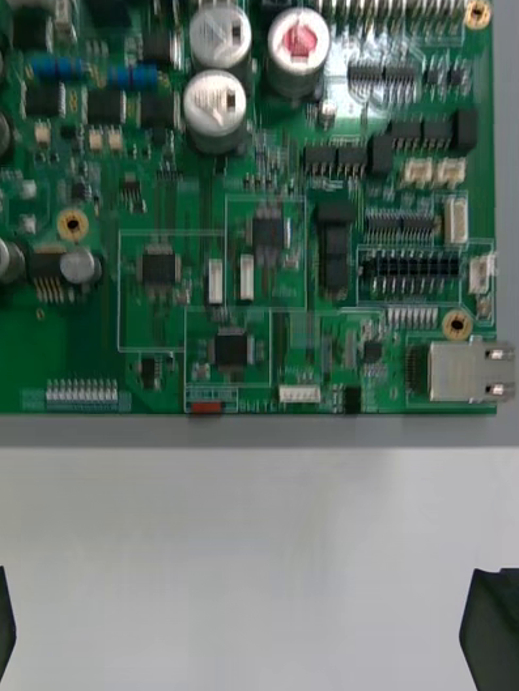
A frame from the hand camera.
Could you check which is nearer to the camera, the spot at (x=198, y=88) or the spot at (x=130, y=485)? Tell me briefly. The spot at (x=198, y=88).
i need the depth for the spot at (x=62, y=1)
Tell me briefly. It's 0.154 meters away.
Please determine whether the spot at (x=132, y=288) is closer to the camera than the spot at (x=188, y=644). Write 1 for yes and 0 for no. 1
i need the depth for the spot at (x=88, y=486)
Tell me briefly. Roughly 0.261 meters from the viewpoint.
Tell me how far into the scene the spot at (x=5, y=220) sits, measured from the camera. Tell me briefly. It's roughly 0.155 meters from the lens.
